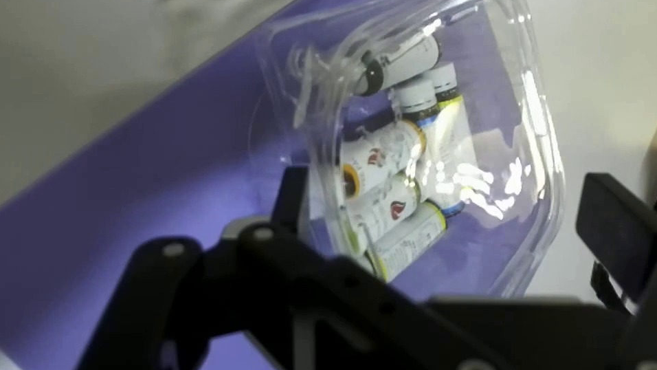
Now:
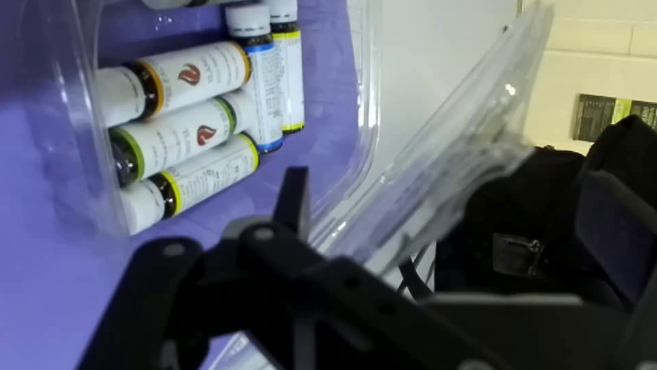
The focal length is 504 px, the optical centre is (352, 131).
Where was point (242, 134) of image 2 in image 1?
[428, 202]
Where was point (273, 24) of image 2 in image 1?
[437, 94]
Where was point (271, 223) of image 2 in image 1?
on the gripper
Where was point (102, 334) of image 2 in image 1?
on the gripper
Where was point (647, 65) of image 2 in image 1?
out of view
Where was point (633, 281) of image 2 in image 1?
on the gripper
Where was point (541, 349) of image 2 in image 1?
on the gripper
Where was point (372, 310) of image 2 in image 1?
on the gripper
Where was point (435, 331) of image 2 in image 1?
on the gripper
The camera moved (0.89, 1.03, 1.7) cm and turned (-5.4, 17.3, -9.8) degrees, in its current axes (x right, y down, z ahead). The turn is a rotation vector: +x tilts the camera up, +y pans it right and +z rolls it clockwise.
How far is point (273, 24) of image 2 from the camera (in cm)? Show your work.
Match in image 1: (437, 94)
Lens distortion: small
Without the rotation = (437, 94) rotated by (5.4, -17.3, 9.8) degrees = (294, 48)
Parallax in y = 48 - 24 = 24 px
Pixels from centre = 48 - 131 = -83 px
Depth = (focal length * move down - pixels from centre * move ahead) / parallax = (504 * 1.03 - (-83) * 1.7) / 24 = (519.12 - (-141.1)) / 24 = 660.22 / 24 = 27.5 cm
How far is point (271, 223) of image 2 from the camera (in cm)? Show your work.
Match in image 1: it moves with the camera, so can't triangulate
Estimated depth ~ 11.9 cm
